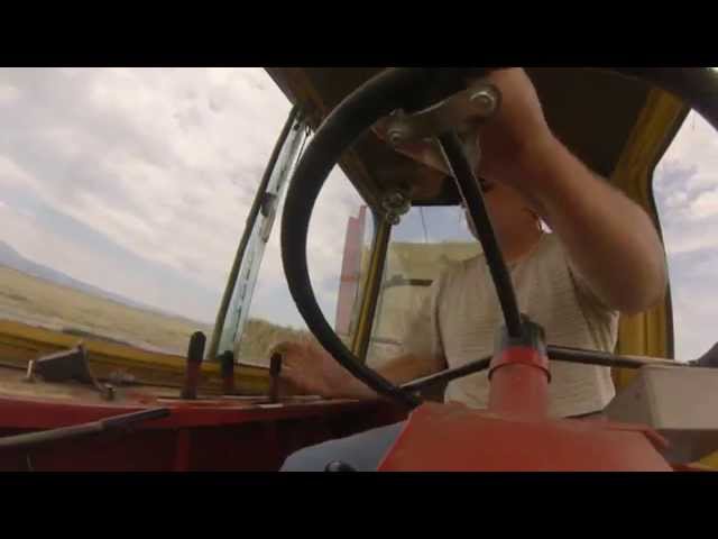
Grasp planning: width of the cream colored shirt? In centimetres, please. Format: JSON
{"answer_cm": 44.8}

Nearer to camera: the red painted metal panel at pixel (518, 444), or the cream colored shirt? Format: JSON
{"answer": "red painted metal panel"}

